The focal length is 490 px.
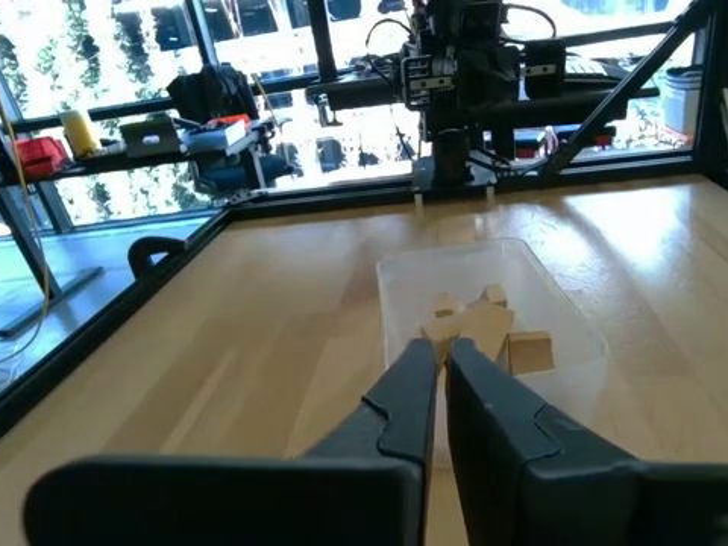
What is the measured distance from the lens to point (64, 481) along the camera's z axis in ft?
0.12

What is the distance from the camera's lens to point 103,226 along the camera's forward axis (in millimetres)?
3706

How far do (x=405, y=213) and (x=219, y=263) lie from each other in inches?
10.53

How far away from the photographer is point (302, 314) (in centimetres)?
49.7

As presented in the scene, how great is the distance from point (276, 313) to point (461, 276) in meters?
0.19

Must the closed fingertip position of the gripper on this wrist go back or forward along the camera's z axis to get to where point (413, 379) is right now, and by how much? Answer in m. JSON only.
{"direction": "back", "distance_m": 0.027}

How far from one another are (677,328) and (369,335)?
0.818ft

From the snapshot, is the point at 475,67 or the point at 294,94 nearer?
the point at 475,67

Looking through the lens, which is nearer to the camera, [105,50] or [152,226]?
[105,50]

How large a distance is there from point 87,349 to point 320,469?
21.20 inches

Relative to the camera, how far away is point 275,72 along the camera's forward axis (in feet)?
10.28

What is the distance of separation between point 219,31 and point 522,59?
9.894 feet

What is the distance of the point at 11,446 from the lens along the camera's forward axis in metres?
0.39

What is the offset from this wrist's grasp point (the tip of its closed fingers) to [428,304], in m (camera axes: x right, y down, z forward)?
(0.043, 0.009, 0.344)

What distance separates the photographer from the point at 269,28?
3041 mm

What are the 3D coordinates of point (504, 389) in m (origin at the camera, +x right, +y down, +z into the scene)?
(0.022, 0.018, 0.076)

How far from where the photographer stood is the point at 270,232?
2.416 feet

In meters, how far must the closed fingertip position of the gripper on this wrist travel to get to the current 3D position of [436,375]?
0.02

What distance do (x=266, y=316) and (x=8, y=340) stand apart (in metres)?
2.60

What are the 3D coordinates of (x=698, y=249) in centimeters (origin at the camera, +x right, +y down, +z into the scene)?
(33.6, -2.4, 47.0)

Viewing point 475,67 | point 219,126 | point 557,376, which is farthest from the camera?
point 219,126

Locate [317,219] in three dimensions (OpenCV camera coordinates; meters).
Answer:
(-0.069, -0.082, 0.760)

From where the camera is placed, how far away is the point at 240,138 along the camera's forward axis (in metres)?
2.12

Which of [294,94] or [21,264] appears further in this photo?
[21,264]

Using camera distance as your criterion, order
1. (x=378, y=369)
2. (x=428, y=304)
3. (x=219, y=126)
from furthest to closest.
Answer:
1. (x=219, y=126)
2. (x=428, y=304)
3. (x=378, y=369)

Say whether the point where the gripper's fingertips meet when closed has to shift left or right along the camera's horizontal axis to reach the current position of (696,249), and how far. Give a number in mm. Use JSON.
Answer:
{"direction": "right", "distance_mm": 317}

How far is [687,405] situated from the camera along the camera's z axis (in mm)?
292
